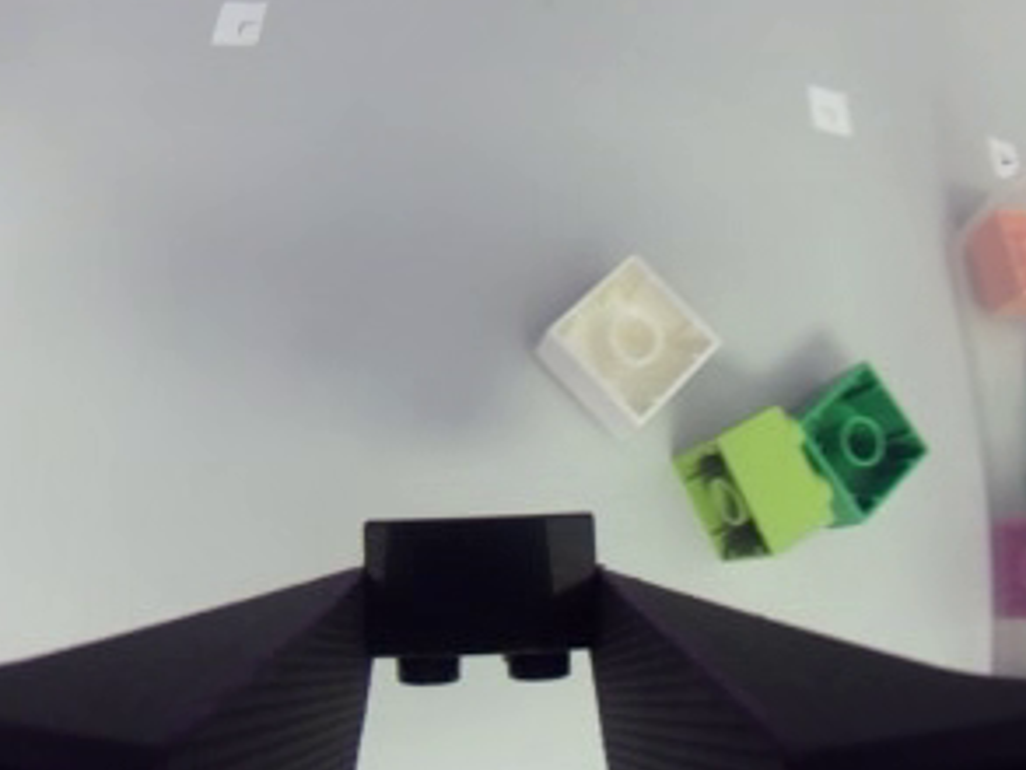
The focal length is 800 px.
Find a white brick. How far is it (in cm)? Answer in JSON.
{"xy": [628, 341], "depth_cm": 19.1}
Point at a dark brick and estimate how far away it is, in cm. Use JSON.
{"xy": [484, 593], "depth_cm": 10.0}
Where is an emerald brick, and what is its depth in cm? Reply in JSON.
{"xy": [870, 439], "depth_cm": 19.6}
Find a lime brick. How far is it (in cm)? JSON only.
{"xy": [765, 481], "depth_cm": 17.6}
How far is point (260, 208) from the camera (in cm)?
21.1
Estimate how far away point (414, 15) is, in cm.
23.6
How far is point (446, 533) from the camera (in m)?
0.102
